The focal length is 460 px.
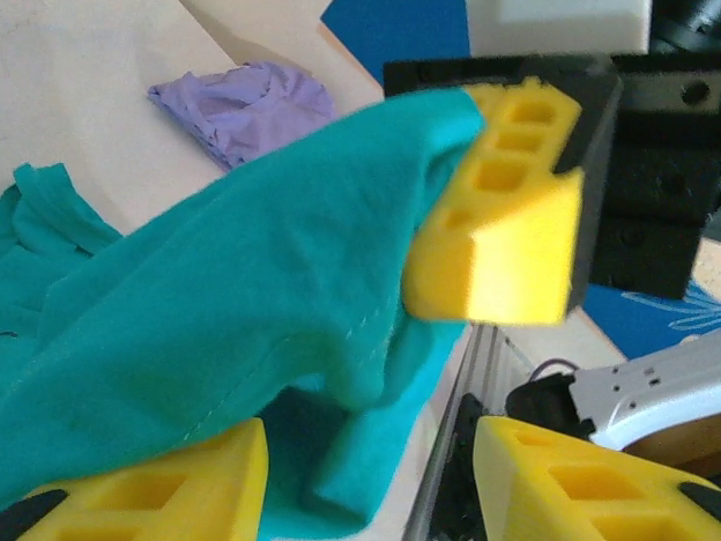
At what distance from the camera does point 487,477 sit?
8.6cm

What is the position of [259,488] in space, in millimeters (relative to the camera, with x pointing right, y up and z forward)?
(-20, -43, 89)

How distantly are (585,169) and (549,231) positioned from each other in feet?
0.048

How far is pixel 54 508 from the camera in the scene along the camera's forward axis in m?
0.061

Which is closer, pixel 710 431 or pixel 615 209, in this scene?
pixel 615 209

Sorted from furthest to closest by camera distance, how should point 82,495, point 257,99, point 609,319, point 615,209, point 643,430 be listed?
point 609,319 > point 257,99 > point 643,430 > point 615,209 > point 82,495

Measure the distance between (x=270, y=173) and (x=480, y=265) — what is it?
4.3 centimetres

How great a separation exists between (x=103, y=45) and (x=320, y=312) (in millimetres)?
566

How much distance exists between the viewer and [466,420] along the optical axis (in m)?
0.530

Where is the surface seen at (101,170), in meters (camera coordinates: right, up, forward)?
(-0.227, 0.087, 0.396)

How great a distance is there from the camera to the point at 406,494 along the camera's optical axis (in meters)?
0.416

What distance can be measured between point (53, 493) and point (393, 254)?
6.2 centimetres

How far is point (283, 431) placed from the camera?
10.2 cm

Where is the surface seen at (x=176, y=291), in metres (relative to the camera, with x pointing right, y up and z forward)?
(-0.031, -0.004, 0.077)

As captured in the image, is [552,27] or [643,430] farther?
[643,430]

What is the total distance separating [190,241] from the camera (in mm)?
83

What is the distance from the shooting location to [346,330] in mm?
76

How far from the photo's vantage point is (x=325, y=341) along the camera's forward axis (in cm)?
7.6

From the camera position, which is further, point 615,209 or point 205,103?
point 205,103

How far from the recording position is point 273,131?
21.27 inches

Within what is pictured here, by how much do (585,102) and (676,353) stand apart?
370mm

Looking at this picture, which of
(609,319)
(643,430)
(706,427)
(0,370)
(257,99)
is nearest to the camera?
(0,370)

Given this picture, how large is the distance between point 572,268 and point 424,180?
39mm
